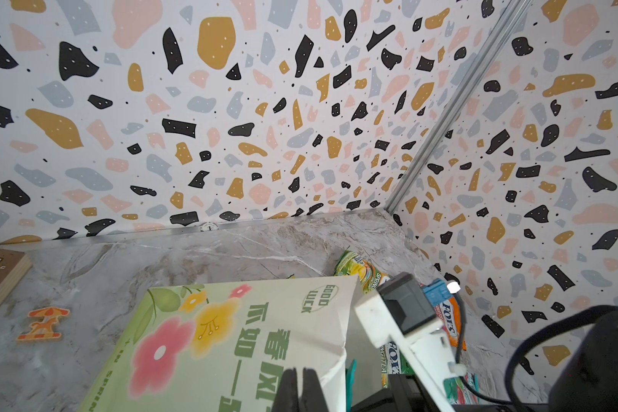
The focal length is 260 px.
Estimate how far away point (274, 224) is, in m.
0.65
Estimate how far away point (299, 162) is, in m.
0.61
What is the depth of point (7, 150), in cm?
35.3
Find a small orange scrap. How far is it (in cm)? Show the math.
Pixel: (42, 324)
Edge pixels: (42, 307), (44, 340)
Size in the image = sqrt((44 - 42)^2 + (340 - 307)^2) = 33 px
Physical size: about 4.6 cm
Depth = focal length * physical size / size in the image = 260 * 4.6 / 33 = 36.2 cm
